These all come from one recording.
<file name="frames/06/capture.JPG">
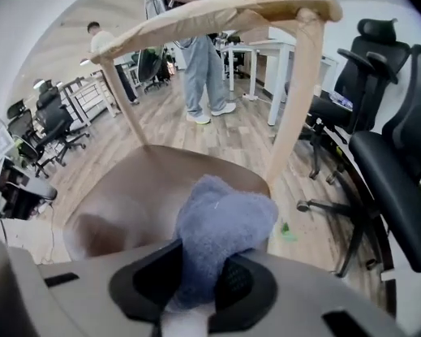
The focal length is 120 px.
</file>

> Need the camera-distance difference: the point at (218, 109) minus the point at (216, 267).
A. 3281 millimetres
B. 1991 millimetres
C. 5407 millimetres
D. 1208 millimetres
D. 1208 millimetres
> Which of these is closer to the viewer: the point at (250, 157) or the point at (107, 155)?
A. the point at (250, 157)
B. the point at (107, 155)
A. the point at (250, 157)
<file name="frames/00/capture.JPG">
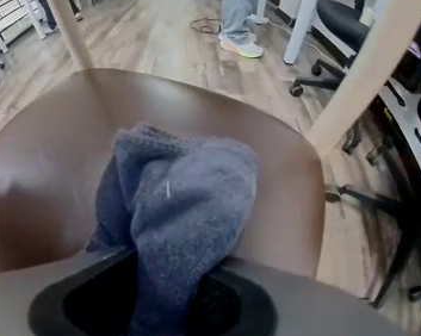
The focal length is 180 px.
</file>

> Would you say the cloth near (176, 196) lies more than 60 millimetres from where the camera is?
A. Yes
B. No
A. Yes
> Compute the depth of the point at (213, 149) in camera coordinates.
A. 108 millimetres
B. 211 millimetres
A. 108 millimetres
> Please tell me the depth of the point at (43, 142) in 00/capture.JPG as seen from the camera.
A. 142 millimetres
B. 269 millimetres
A. 142 millimetres
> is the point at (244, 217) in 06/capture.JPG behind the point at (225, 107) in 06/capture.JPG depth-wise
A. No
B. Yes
A. No
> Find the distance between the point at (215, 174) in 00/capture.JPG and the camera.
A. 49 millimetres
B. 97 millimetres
B. 97 millimetres
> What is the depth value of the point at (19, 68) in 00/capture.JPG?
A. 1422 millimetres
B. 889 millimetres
B. 889 millimetres
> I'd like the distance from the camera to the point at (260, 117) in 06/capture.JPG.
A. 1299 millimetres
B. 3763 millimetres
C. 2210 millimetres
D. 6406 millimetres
A. 1299 millimetres
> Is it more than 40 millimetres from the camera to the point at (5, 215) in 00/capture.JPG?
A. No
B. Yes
B. Yes
